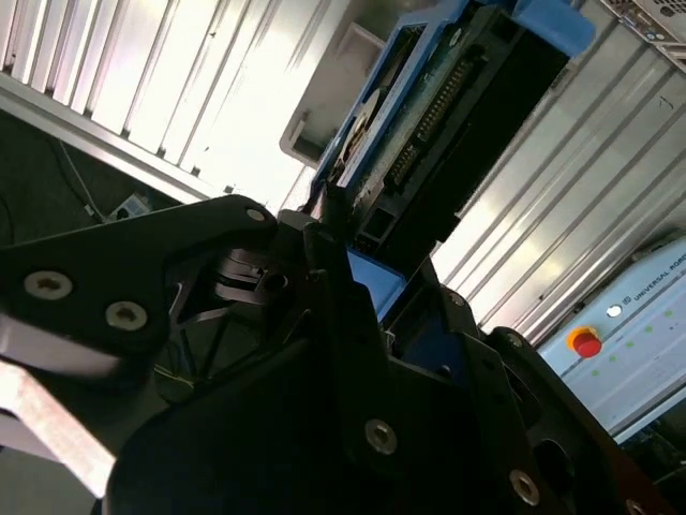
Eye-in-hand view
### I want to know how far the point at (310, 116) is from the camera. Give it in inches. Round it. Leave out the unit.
17

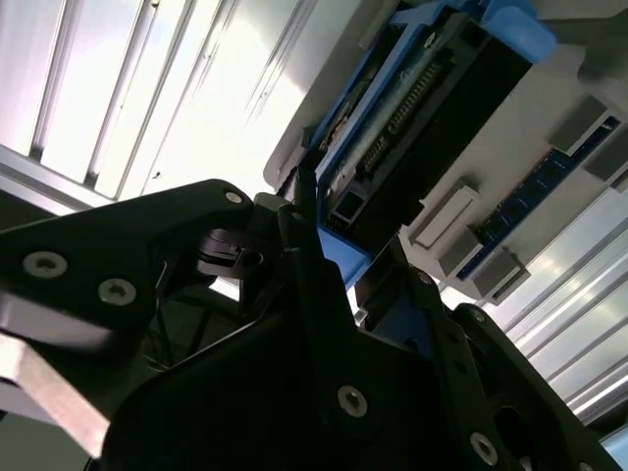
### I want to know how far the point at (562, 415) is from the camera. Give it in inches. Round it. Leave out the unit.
3

